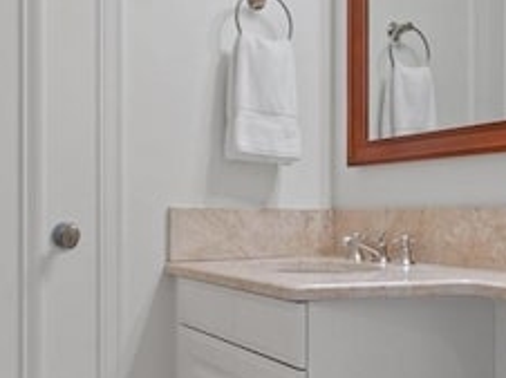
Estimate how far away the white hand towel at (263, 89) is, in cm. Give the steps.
Edge pixels: (264, 35), (261, 162)
Actual size ~ 34.2 cm
Size in the image = sqrt((264 - 261)**2 + (162 - 35)**2) = 127 px
Focal length ~ 620 px
Distance = focal length * actual size / size in the image = 620 * 34.2 / 127 = 167.0 cm
